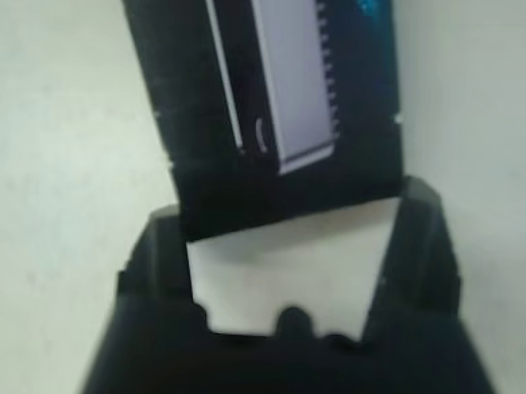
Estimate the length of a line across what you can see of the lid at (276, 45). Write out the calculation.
True size ≈ 5.9 cm
Edge pixels: (144, 75), (391, 20)
Size in pixels = √((391 − 144)² + (75 − 20)²) = 253 px
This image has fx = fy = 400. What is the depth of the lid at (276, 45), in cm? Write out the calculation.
Depth = focal length × true size ÷ size in pixels = 400 × 5.9 ÷ 253 = 9.3 cm
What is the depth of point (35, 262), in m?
0.13
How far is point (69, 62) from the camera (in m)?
0.13
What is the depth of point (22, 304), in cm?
13.3
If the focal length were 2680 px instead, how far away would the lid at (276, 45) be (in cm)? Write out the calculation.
Depth = focal length × true size ÷ size in pixels = 2680 × 5.9 ÷ 253 = 62.5 cm
